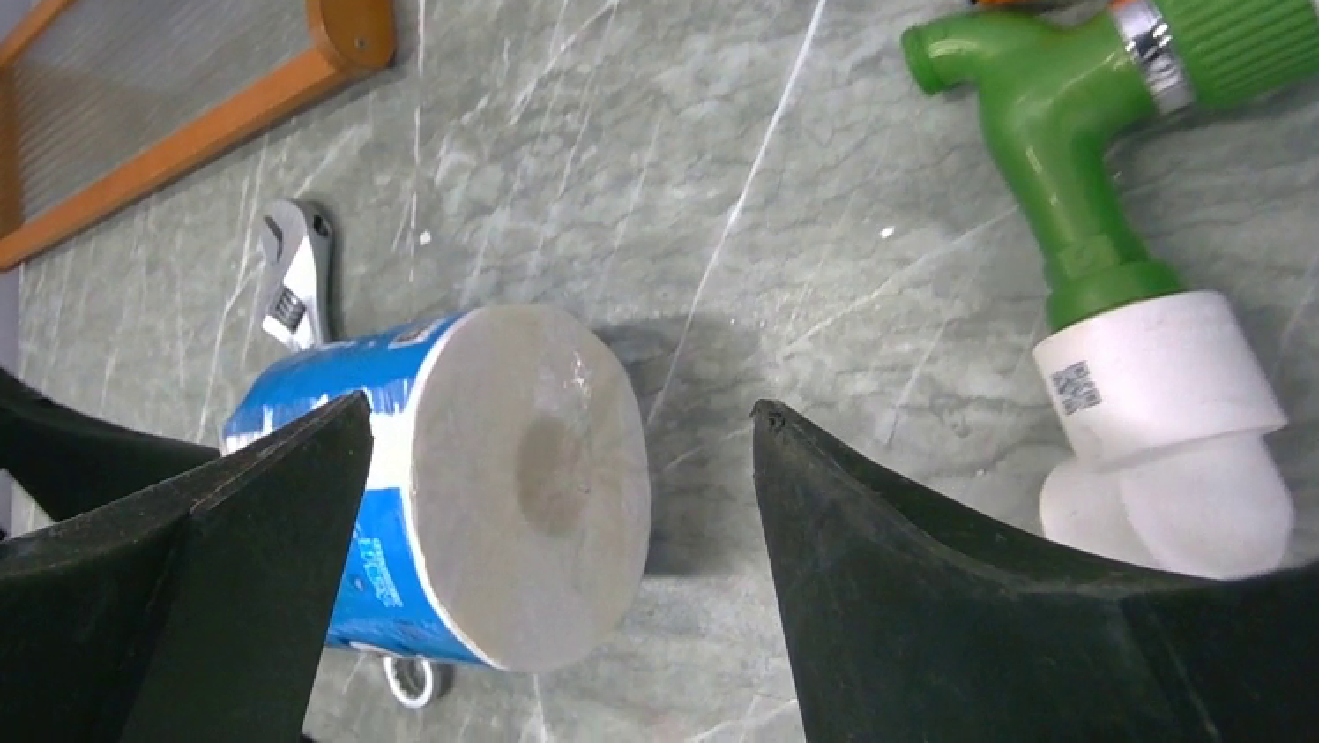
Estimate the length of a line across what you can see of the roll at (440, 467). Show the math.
True span ≈ 9.4 cm
Endpoints: (408, 325), (485, 664)
Span in the image = sqrt((485 - 408)^2 + (664 - 325)^2) = 348 px
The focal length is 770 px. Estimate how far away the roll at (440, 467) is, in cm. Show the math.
Distance = focal length * true span / span in the image = 770 * 9.4 / 348 = 20.8 cm
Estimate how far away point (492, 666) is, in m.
0.197
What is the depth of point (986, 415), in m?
0.212
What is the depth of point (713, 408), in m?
0.262
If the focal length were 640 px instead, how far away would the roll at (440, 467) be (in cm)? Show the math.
Distance = focal length * true span / span in the image = 640 * 9.4 / 348 = 17.3 cm
